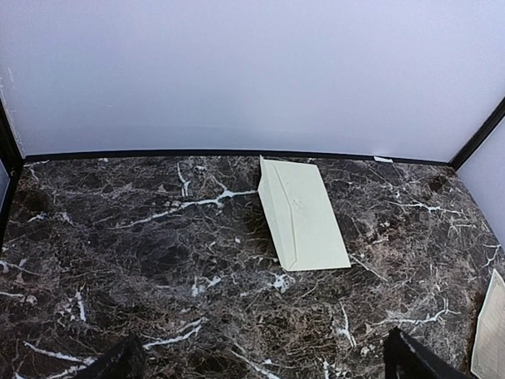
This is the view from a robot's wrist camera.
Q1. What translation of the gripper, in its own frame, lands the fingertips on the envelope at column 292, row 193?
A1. 2.1in to the right, then 3.9in down, then 15.4in forward

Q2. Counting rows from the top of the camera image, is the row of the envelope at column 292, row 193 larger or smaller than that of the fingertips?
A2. smaller

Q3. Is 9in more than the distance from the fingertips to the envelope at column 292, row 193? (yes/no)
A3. no

